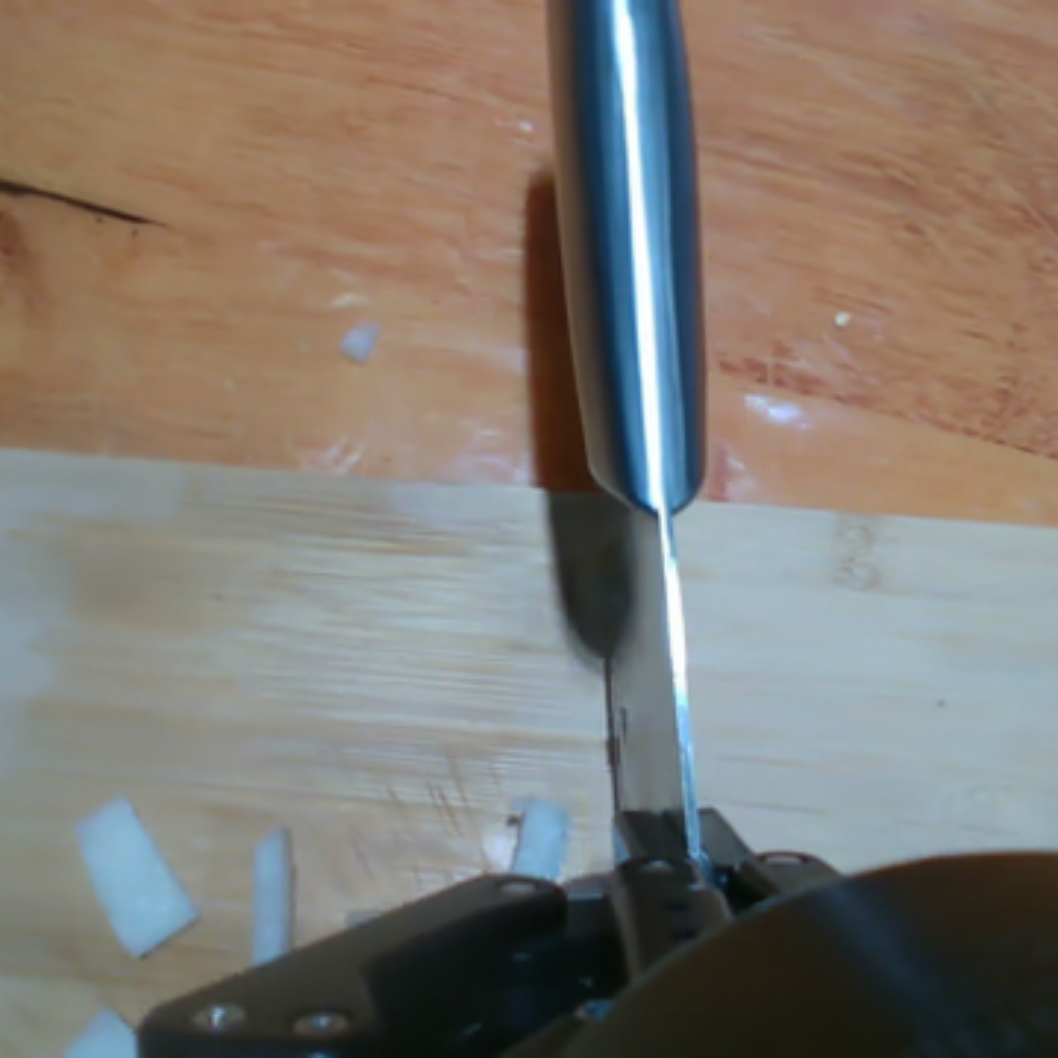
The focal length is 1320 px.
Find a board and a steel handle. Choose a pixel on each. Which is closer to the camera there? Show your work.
Board: pixel (254, 648), depth ≈ 28.3 cm
Steel handle: pixel (618, 57), depth ≈ 19.5 cm
Compare the depths: 19.5 < 28.3
Closer: steel handle
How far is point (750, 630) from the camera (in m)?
0.277
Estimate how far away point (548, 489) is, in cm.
30.6
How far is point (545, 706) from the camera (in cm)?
27.7
